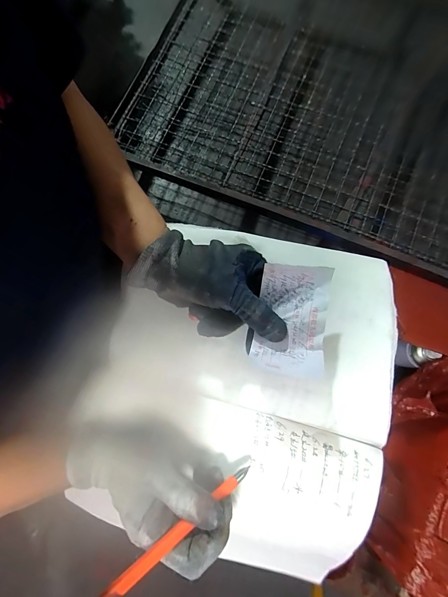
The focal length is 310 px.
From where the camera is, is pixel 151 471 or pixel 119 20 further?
pixel 119 20

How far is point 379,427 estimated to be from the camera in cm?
29.4

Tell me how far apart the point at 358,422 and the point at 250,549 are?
0.181 metres

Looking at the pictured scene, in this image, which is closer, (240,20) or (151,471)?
(151,471)

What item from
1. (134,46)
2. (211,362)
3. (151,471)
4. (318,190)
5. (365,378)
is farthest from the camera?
(134,46)

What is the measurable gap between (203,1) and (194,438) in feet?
3.410

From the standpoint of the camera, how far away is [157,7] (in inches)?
35.19

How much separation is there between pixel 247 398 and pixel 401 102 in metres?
0.742

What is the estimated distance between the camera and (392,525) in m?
0.515

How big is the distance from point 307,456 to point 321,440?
0.77 inches

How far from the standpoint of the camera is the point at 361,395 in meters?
0.300

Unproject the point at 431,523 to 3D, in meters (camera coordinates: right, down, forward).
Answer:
(0.303, 0.329, 0.473)

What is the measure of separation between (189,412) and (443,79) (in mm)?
806

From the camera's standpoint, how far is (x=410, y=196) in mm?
720

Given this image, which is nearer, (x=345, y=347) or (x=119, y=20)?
(x=345, y=347)

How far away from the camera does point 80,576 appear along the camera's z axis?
2.233 feet

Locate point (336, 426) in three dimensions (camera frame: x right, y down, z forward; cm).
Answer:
(10.6, 12.2, 30.3)

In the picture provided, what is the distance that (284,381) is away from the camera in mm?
313

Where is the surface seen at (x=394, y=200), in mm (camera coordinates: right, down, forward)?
(390, -223, 717)

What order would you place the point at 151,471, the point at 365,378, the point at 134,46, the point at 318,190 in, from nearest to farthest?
the point at 151,471, the point at 365,378, the point at 318,190, the point at 134,46

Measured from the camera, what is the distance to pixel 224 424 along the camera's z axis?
0.320 m

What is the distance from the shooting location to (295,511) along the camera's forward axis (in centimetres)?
29.1

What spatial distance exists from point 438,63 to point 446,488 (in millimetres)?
763
